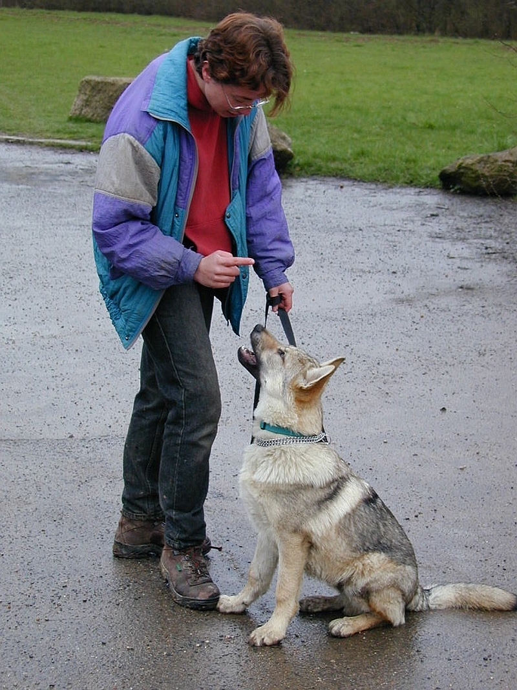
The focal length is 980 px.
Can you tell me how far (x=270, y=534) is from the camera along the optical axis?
155 inches

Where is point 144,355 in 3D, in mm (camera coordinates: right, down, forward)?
(-488, 47, 4199)

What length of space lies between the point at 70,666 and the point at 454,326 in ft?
15.8

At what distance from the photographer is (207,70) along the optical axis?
12.0 feet

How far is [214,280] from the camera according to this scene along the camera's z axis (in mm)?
3764

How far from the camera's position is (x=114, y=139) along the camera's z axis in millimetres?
3660

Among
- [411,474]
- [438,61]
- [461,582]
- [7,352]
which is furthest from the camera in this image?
[438,61]

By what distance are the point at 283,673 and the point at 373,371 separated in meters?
3.29

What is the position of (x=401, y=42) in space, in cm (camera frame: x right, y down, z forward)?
(519, -1097, 3556)

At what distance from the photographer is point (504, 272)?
9.12 m

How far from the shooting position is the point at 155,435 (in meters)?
4.29

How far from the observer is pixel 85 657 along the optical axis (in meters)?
3.61

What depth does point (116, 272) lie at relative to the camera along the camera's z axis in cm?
389

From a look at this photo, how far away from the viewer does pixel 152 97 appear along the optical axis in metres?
3.68

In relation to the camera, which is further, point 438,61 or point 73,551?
point 438,61

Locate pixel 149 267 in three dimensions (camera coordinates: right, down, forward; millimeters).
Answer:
(-408, -290, 3672)

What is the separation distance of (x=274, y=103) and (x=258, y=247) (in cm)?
66

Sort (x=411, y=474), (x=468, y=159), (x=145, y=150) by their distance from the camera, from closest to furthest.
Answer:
(x=145, y=150) → (x=411, y=474) → (x=468, y=159)

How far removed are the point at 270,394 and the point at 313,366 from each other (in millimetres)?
228

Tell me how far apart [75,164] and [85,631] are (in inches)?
418

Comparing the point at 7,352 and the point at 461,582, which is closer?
the point at 461,582

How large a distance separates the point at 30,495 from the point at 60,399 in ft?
4.00

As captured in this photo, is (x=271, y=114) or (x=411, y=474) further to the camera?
(x=411, y=474)
